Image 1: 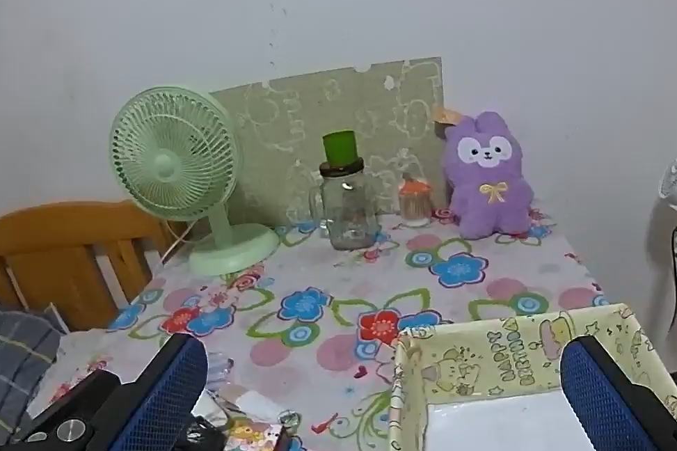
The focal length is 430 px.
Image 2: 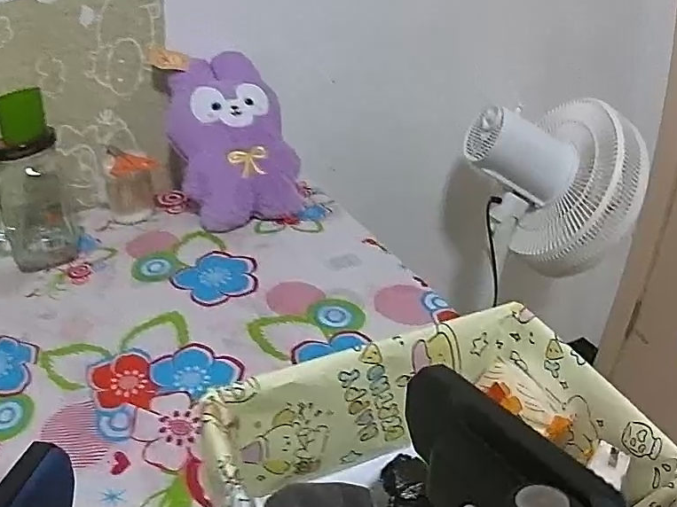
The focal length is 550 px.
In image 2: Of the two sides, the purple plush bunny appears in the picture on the left.
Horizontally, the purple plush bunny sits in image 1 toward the right.
